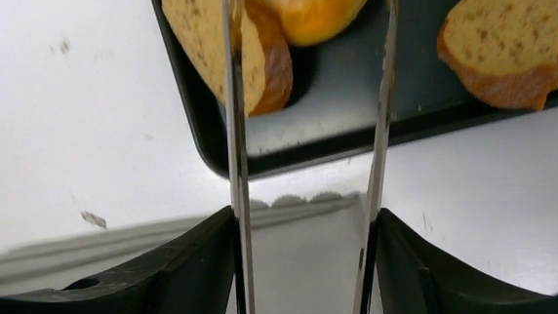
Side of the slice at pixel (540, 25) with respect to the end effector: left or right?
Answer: right
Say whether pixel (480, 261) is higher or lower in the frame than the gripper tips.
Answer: lower
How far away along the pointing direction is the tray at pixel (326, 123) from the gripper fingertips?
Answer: 13.2 centimeters
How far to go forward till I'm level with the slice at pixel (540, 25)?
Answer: 11.6 centimeters
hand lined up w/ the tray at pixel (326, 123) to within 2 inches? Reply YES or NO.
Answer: NO
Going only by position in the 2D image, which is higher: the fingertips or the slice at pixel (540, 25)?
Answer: the slice at pixel (540, 25)
